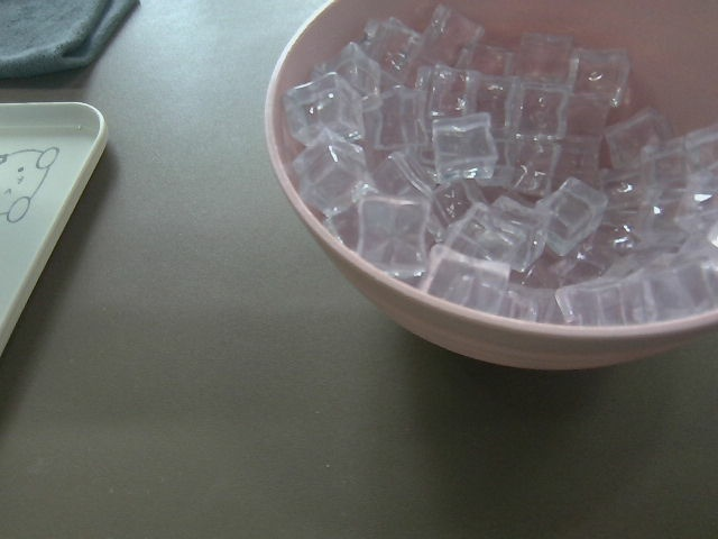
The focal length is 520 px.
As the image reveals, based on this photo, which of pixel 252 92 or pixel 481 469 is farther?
pixel 252 92

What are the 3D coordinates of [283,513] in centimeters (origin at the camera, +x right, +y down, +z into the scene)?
(-3.0, 9.5, 20.6)

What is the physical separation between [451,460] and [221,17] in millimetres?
356

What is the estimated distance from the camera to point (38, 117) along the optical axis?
0.34m

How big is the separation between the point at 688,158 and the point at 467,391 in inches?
5.15

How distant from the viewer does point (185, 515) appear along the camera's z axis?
0.684 ft

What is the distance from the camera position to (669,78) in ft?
0.76

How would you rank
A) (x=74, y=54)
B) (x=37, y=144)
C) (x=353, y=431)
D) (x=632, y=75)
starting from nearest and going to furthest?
(x=353, y=431)
(x=632, y=75)
(x=37, y=144)
(x=74, y=54)

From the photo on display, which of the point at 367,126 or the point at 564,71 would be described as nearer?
the point at 367,126

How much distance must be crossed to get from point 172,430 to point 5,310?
11.7 centimetres

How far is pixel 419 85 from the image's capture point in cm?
23.3

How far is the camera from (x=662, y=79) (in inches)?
9.25

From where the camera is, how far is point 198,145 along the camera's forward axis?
1.058ft

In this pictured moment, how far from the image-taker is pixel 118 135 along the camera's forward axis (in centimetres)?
33.4

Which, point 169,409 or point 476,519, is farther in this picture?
point 169,409

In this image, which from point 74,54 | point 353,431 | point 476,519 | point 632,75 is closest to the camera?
point 476,519

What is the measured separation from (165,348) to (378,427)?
4.29 inches

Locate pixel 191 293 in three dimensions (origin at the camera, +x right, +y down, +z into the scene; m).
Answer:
(-0.085, 0.011, 0.265)

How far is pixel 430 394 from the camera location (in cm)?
22.6

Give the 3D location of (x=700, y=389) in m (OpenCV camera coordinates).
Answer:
(0.141, 0.048, 0.216)

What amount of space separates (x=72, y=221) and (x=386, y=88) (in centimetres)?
19.8

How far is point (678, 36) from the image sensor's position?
225mm

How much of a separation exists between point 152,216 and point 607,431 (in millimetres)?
252
